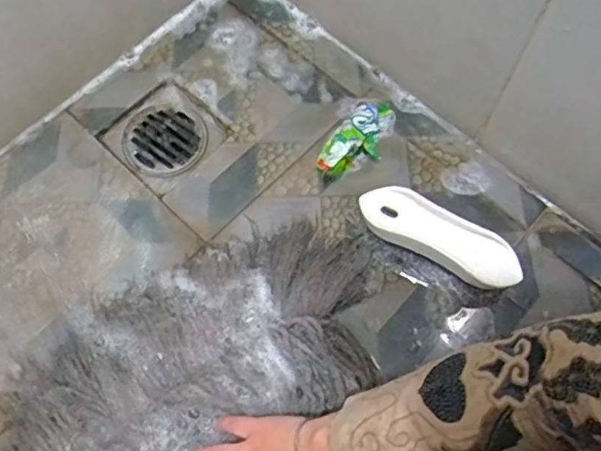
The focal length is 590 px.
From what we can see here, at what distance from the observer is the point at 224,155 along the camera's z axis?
69.4 centimetres

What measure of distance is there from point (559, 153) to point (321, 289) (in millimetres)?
279

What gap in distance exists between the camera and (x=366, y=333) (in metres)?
0.606

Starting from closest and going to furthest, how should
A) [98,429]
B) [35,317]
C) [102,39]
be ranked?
[98,429], [35,317], [102,39]

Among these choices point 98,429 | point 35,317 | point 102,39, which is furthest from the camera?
point 102,39

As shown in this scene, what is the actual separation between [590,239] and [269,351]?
0.368 metres

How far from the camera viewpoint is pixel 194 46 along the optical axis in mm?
749

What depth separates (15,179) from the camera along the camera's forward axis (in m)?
0.682

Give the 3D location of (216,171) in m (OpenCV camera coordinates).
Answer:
(-0.097, -0.063, 0.683)

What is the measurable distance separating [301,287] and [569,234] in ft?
0.989

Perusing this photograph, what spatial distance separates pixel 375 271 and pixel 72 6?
1.428ft

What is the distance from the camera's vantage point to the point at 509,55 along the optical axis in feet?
1.750

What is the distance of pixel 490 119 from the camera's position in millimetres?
626

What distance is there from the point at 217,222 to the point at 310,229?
0.341 ft

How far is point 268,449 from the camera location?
50.2 centimetres

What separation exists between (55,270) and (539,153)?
529mm

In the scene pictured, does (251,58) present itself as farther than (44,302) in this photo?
Yes

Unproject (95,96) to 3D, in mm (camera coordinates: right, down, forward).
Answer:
(-252, -159, 727)

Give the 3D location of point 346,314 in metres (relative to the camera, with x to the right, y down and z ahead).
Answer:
(0.047, 0.091, 0.611)

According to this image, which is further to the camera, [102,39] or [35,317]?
[102,39]

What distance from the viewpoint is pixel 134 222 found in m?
0.663

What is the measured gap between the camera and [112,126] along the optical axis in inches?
28.09

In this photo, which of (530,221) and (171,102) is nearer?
(530,221)
